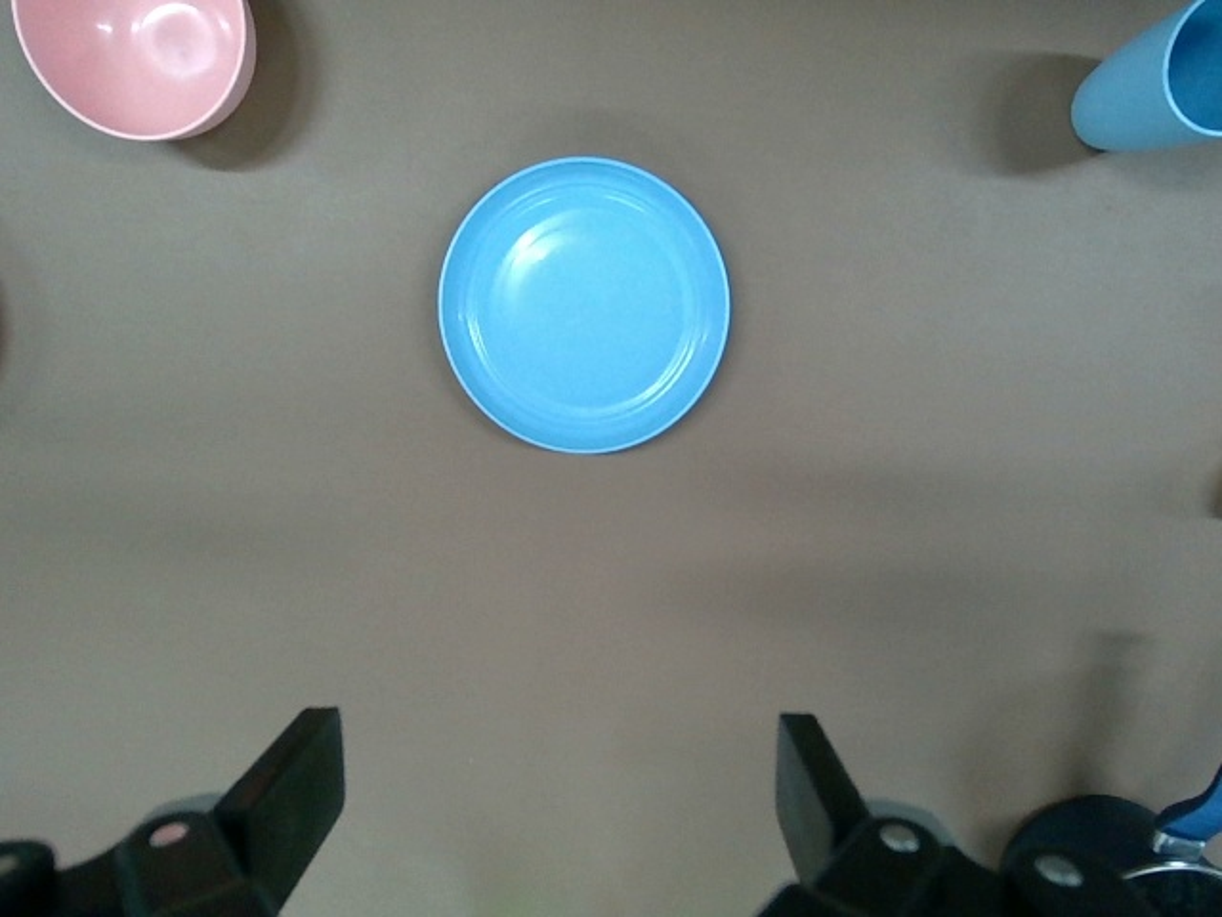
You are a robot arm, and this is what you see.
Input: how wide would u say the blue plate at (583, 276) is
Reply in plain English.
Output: From the image, the width of the blue plate at (583, 276) is estimated at 19.8 cm.
